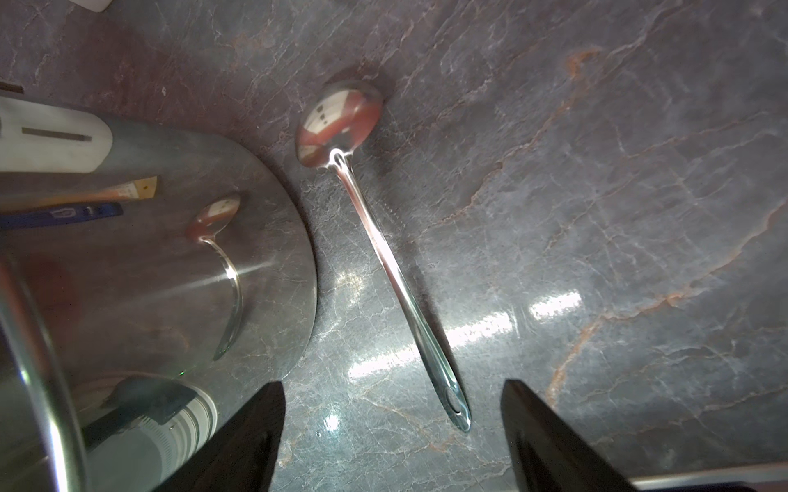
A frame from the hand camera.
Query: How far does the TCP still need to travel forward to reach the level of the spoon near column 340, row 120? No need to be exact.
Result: Around 13 cm forward.
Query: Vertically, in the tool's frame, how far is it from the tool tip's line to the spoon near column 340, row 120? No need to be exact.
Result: Looks like 7 cm up.
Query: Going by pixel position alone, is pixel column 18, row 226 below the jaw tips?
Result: No.
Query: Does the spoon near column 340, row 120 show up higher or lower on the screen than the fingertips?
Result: The spoon near column 340, row 120 is higher in the photo.
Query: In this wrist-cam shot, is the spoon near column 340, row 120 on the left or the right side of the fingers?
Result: Confirmed: left.
